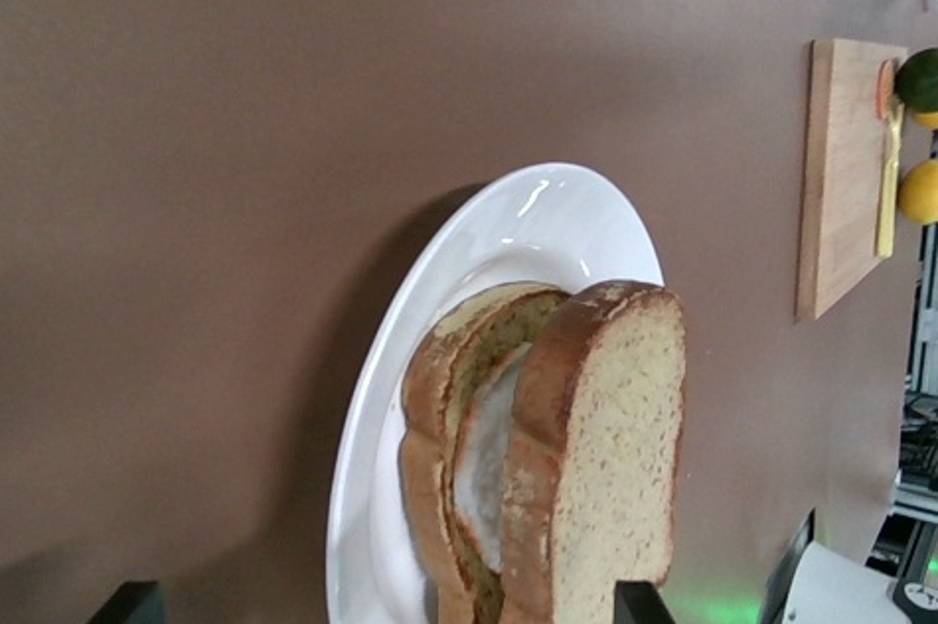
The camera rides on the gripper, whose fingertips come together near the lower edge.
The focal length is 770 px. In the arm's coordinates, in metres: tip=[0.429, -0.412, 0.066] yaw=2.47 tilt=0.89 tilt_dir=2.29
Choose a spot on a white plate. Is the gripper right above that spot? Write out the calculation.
White plate: pixel (547, 222)
Where the gripper would land: (195, 500)
Error right in the image ≈ 0.142 m
Error up in the image ≈ 0.064 m
Image right, in the arm's axes = (cos(yaw), sin(yaw)) = (cos(2.47), sin(2.47)) = (-0.783, 0.622)
Image up, in the arm's axes = (-sin(yaw), cos(yaw)) = (-0.622, -0.783)
Move = error right * image right + error up * image up = 0.142 * (-0.783, 0.622) + 0.064 * (-0.622, -0.783) = (-0.151, 0.038) m
Goal = tip + move = (0.429, -0.412) + (-0.151, 0.038) = (0.278, -0.374) m
Distance to move = sqrt((-0.151)^2 + 0.038^2) = 0.156 m
Lined up (within 0.02 m)? 0.156 >= 0.02, so no
